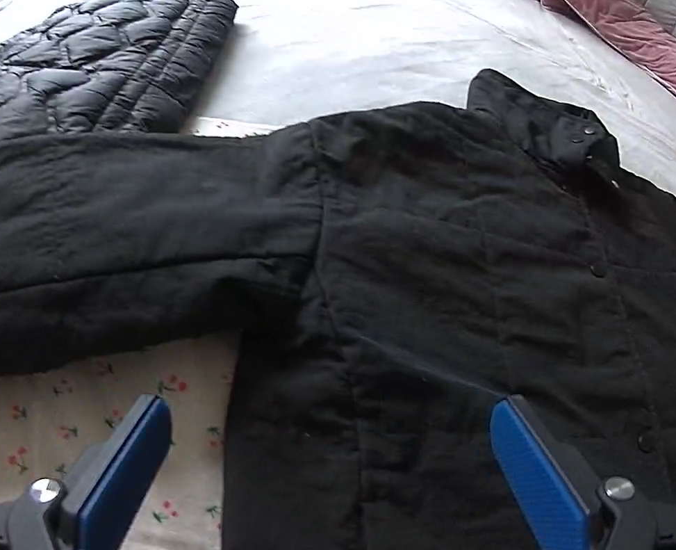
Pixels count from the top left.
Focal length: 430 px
Operator: Not the pixel distance, the real one: how far is the black coat seen at x=485, y=280 from the point at x=25, y=60?
Options: 74.4cm | 49.9cm
Robot: 49.9cm
Operator: Tell me if the bed seen at x=381, y=30 is nearer to the camera than 40cm.
Options: No | Yes
Robot: No
Operator: Identify the one closer to the camera: the black coat seen at x=485, y=280 or the point at x=224, y=51.
Options: the black coat seen at x=485, y=280 | the point at x=224, y=51
Robot: the black coat seen at x=485, y=280
Operator: Assess if the folded shiny black puffer jacket seen at x=82, y=58 is at a larger distance from the camera than the point at x=149, y=523.
Options: No | Yes
Robot: Yes
Operator: The point at x=25, y=60 closer than 59cm to the lens?
Options: Yes | No
Robot: Yes
Operator: For this image, determine the depth of the point at x=658, y=464.
Options: 22.5cm | 38.8cm
Robot: 22.5cm
Operator: Is it the point at x=217, y=139 or the point at x=192, y=514 that's farther from the camera?
Options: the point at x=217, y=139 | the point at x=192, y=514
Robot: the point at x=217, y=139
